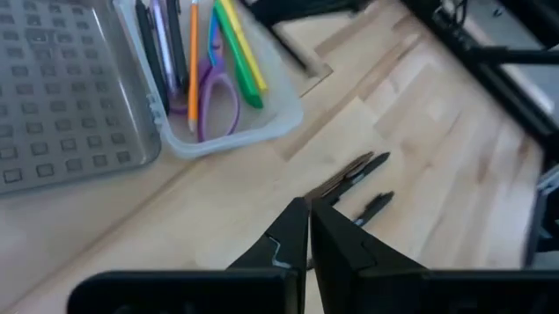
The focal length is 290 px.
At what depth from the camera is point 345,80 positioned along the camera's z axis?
382 millimetres

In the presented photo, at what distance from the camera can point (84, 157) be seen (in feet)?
0.721

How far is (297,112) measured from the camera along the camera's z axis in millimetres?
284

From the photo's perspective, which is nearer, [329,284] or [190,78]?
[329,284]

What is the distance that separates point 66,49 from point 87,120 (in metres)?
0.071

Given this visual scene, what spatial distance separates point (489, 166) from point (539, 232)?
4.78 inches

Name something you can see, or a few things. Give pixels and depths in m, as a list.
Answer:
- green pen [238, 53]: 0.310 m
- orange pencil [194, 60]: 0.281 m

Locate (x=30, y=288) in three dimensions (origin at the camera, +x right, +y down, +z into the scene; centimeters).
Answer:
(-16.0, 8.5, 18.2)

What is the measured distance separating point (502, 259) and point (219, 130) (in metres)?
0.398

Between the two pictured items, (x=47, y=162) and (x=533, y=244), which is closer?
(x=47, y=162)

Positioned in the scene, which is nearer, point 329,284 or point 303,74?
point 329,284

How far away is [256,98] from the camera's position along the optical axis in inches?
11.80

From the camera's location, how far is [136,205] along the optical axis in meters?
0.225

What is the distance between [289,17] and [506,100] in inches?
20.50

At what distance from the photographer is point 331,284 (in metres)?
0.074

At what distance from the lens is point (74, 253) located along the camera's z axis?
0.197 m

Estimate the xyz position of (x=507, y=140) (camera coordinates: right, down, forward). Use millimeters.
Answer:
(401, -29, 493)

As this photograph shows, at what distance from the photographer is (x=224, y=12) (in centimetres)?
32.1
